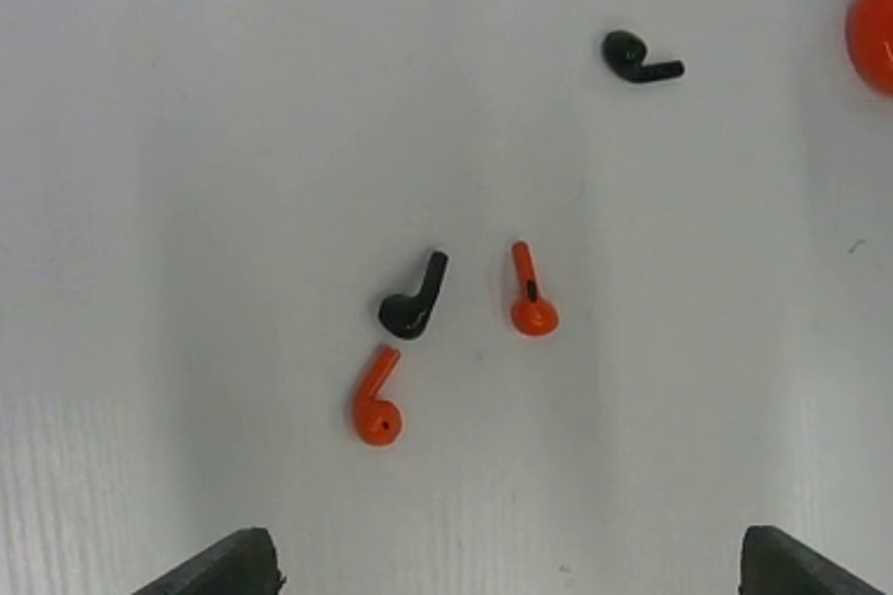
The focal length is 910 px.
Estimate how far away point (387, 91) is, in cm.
29.6
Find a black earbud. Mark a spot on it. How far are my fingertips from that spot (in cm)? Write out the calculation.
Where the fingertips would meet: at (503, 548), depth ≈ 14.9 cm
Black earbud: at (625, 52), depth ≈ 31.7 cm
Forward = object depth − fingertip depth = 31.7 − 14.9 = 16.8 cm
Right of the fingertips ≈ 4.0 cm
Down from the fingertips ≈ -15.3 cm
Total distance = √(forward² + right² + down²) = √(16.8² + 4.0² + (-15.3)²) = 23.1 cm
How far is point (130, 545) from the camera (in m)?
0.273
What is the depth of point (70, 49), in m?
0.264
